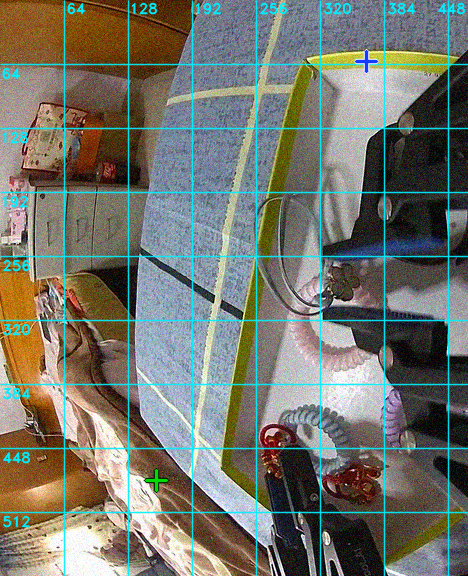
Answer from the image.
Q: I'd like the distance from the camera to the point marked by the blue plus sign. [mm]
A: 80
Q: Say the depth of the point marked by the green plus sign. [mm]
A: 532
